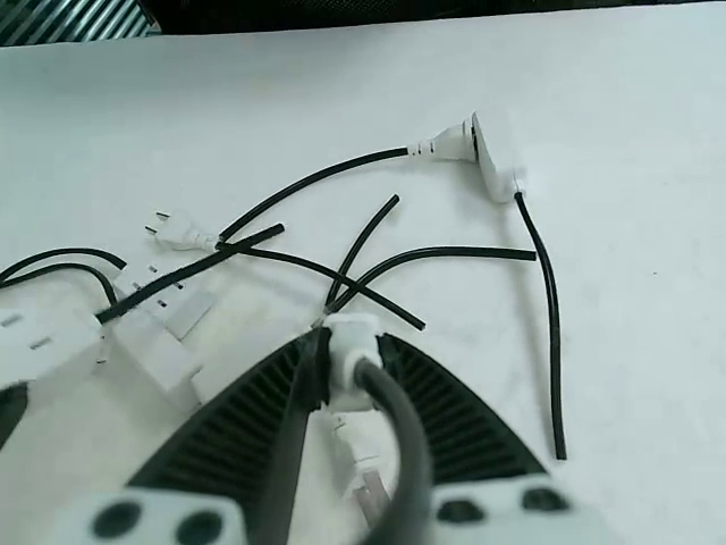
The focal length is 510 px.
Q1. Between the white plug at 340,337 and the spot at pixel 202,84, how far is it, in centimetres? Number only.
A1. 33.6

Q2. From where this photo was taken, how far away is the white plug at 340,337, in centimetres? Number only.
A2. 12.9

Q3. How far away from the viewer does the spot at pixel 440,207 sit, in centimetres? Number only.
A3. 29.0

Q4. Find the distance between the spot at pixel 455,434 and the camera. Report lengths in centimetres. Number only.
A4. 9.3

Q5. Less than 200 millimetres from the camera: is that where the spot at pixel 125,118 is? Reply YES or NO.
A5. NO

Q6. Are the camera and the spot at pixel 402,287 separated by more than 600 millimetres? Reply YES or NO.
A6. NO

